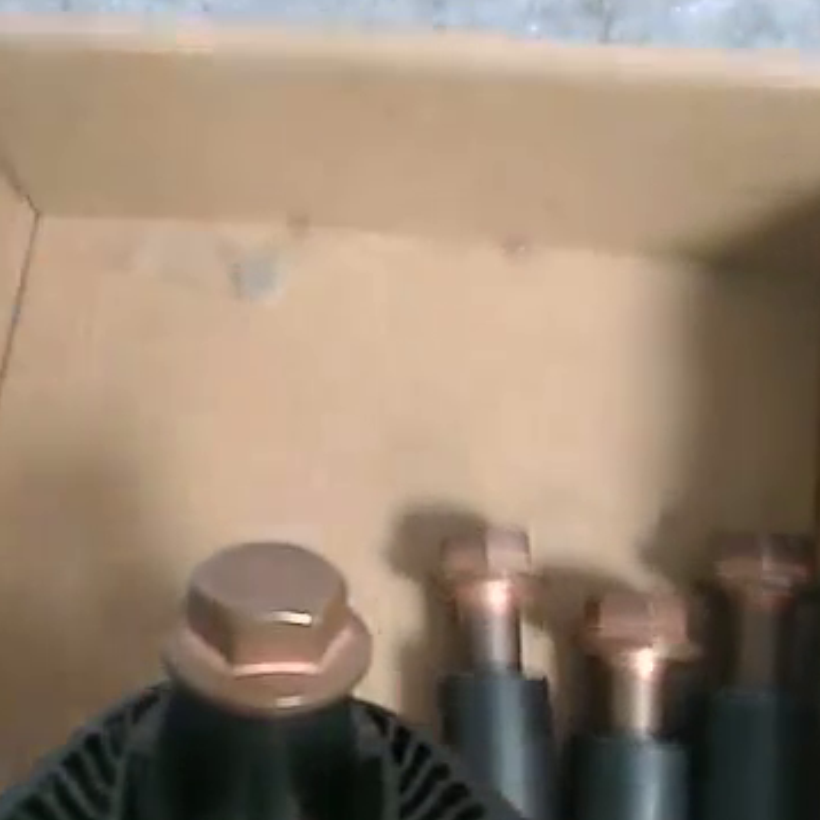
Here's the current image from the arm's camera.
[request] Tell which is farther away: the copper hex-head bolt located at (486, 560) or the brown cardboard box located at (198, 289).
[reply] The brown cardboard box.
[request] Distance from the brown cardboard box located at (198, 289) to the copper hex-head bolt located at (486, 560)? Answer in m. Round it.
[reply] ~0.08 m.
